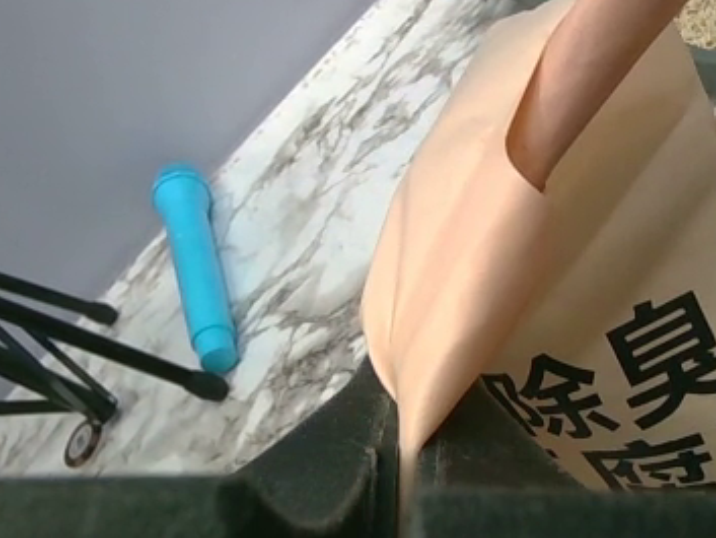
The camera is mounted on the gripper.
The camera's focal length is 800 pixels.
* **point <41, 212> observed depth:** 73 centimetres
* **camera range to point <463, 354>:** 9 centimetres
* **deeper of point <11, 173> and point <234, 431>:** Point <11, 173>
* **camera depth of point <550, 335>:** 13 centimetres
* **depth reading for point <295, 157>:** 68 centimetres
